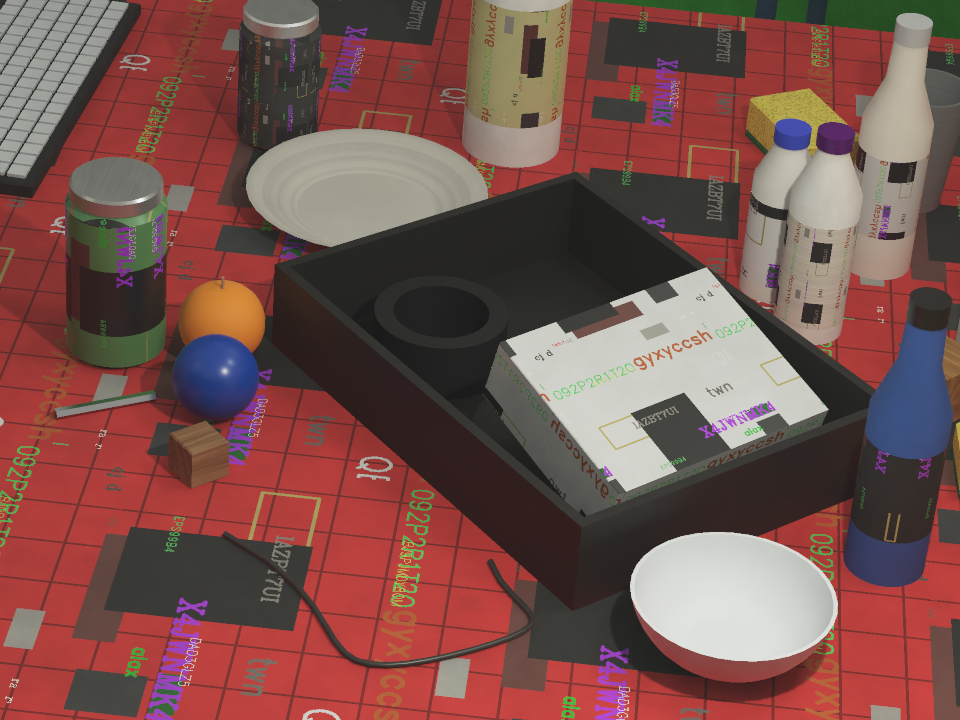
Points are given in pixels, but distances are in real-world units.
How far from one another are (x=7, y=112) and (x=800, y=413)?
82.1 cm

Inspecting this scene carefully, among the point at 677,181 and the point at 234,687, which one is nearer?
the point at 234,687

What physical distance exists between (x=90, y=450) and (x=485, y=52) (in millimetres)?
572

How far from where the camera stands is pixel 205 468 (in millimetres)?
2202

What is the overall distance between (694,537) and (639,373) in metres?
0.15

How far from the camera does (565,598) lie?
2.12m

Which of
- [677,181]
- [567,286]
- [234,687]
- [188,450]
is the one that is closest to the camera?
[234,687]

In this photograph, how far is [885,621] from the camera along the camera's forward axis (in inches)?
83.82

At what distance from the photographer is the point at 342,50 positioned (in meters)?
2.80

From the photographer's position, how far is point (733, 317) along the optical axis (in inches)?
89.01

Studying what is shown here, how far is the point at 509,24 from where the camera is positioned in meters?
2.56

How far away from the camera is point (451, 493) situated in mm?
2208

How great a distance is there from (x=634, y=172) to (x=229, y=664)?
2.558 ft

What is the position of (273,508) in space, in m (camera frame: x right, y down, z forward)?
(-0.153, 0.110, 2.192)

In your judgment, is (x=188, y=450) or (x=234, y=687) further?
(x=188, y=450)

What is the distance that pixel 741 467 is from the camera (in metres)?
2.15

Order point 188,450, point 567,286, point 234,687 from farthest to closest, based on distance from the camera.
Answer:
point 567,286 → point 188,450 → point 234,687

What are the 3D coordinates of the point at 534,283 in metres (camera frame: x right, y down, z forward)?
(0.046, -0.064, 2.473)

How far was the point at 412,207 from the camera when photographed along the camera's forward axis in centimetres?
256.1

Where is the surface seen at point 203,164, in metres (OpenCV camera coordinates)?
(-0.243, -0.172, 2.606)

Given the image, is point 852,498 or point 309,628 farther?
point 852,498

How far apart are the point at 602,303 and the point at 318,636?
1.643 ft

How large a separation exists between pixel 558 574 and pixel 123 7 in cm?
93.5
